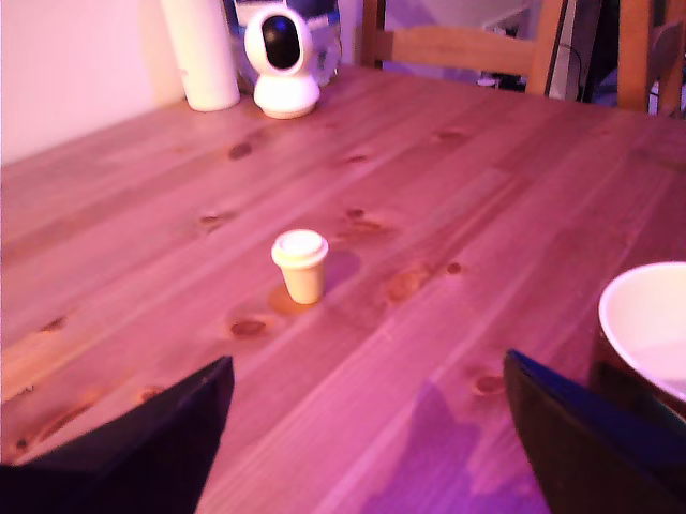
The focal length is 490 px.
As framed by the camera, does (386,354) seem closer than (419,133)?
Yes

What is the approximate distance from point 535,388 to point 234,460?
0.573 ft

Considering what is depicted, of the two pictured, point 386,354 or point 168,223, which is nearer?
point 386,354

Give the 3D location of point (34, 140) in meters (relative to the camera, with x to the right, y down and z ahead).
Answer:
(-0.346, -0.133, 0.553)

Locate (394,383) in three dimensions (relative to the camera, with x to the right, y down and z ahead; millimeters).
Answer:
(29, 69, 267)

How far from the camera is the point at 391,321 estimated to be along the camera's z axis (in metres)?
0.305

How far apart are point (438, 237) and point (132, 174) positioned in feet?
1.071

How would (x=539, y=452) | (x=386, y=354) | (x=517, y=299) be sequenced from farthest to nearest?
(x=517, y=299) > (x=386, y=354) > (x=539, y=452)

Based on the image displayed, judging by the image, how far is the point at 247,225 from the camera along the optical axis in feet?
1.342

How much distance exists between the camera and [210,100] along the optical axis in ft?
2.025

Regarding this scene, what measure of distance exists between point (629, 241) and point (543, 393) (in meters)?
0.295

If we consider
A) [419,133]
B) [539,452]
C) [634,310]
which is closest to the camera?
[539,452]

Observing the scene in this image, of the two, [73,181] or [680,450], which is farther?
[73,181]

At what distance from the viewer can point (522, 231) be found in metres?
0.370

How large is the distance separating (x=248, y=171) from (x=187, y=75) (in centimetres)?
20.1

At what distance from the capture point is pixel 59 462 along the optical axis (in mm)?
80

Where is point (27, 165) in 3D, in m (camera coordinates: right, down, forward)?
(-0.348, -0.103, 0.542)

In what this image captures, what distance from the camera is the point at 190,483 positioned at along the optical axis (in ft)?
0.350

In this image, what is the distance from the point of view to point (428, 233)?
378mm

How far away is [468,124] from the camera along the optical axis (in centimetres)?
53.5

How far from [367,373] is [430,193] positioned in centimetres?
20.4

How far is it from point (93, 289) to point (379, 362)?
21.8 centimetres

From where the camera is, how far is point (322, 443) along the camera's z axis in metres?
0.242
